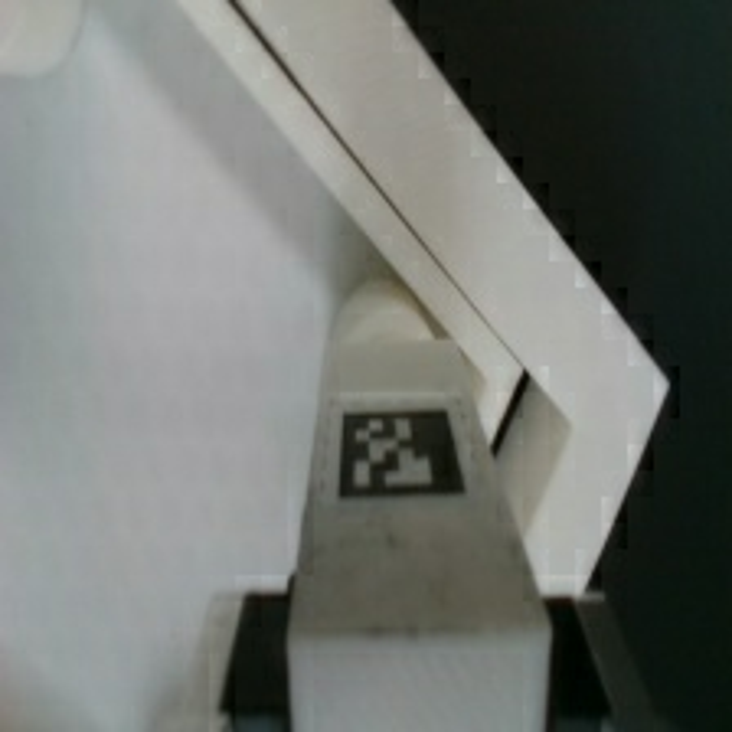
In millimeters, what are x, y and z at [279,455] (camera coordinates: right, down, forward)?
(-29, 17, 161)

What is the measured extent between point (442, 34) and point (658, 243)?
0.078m

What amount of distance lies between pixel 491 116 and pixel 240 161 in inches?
2.92

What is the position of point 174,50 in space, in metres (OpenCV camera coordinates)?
(-0.054, -0.048, 0.143)

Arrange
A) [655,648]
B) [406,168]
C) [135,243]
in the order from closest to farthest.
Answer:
[406,168], [135,243], [655,648]

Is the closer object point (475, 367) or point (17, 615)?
point (475, 367)

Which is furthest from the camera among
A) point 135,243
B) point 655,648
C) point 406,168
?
point 655,648

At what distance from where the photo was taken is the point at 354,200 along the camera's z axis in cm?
12.7

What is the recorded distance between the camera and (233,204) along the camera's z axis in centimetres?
15.0

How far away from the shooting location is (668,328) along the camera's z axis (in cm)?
16.7

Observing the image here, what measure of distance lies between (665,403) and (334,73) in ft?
0.410

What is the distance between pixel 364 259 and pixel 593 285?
63mm

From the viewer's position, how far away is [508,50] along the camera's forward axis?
15.1cm

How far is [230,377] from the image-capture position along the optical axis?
157 millimetres

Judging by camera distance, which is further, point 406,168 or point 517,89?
point 517,89

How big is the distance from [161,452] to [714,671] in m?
0.196

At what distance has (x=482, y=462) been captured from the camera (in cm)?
8.3

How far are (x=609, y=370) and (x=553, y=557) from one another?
0.032 metres

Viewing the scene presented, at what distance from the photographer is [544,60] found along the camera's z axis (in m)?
0.153

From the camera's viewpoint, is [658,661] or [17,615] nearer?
[17,615]

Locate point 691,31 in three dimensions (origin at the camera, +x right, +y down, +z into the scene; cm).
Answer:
(9.6, -5.6, 15.5)

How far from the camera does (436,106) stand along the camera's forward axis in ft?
0.409

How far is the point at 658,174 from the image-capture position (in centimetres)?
16.0
